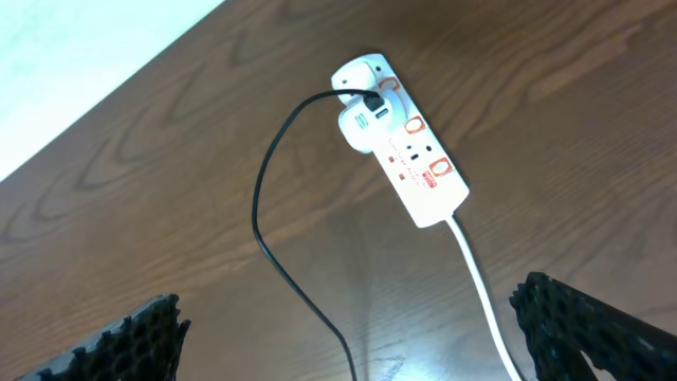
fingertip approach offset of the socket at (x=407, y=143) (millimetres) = 286
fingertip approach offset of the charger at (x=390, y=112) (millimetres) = 275
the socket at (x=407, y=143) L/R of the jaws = right
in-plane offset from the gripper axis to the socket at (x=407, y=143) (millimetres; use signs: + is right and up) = (76, -38)
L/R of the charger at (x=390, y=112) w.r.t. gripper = right
